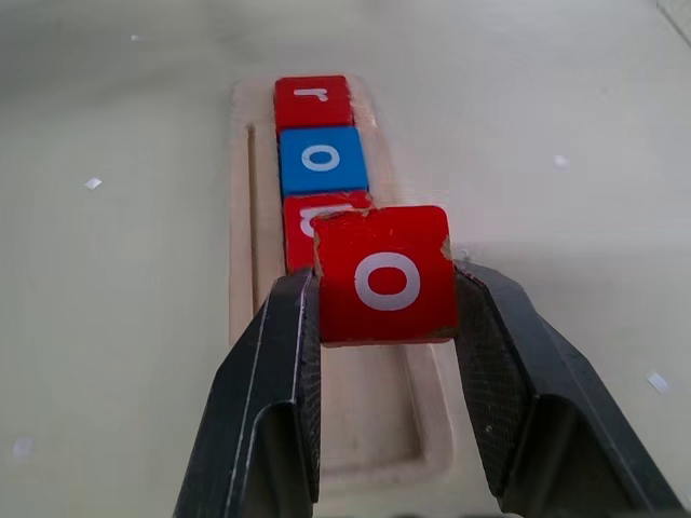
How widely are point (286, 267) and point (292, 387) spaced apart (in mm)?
84

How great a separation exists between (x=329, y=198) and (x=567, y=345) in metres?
0.101

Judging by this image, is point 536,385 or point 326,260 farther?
point 326,260

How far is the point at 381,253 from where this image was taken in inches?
3.72

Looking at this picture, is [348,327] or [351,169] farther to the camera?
[351,169]

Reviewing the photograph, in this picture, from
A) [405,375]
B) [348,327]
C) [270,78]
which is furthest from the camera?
[270,78]

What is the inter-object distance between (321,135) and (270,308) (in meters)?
0.106

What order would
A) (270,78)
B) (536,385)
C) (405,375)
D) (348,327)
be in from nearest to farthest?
(536,385), (348,327), (405,375), (270,78)

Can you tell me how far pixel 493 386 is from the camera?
0.070 metres

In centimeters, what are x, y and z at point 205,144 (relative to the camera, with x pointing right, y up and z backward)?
(-5.6, 4.7, -17.6)

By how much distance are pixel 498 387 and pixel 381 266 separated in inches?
1.42

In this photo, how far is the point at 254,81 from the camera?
0.632ft

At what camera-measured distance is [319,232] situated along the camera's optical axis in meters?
0.098

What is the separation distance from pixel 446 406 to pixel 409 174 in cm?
9.1

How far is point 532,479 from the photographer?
0.063 metres

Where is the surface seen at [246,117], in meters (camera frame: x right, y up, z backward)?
(-0.040, 0.060, -0.180)

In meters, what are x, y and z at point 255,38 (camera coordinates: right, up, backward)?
(-0.043, 0.111, -0.213)

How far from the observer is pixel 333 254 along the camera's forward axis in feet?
0.312

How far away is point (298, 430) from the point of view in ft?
0.199

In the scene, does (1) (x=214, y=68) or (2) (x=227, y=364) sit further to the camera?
(1) (x=214, y=68)

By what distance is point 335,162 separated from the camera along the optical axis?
159 mm

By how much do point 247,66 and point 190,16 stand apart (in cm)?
5.1

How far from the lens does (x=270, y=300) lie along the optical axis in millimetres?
80
